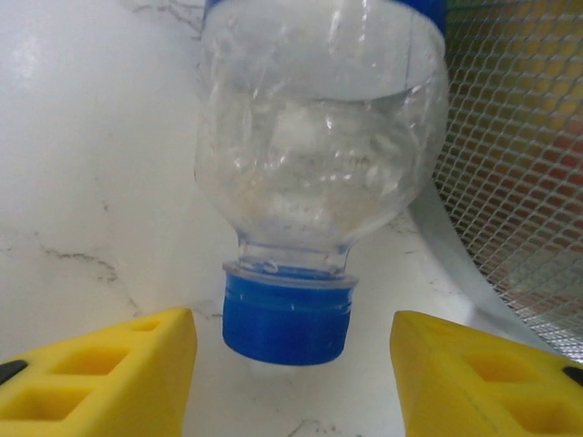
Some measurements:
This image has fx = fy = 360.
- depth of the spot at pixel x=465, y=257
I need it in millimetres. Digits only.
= 111
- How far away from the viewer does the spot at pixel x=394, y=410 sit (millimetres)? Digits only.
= 114
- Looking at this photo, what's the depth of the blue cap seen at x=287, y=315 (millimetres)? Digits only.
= 80
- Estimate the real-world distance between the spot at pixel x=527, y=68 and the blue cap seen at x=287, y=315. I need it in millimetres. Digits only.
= 73
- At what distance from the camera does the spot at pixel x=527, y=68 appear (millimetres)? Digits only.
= 74
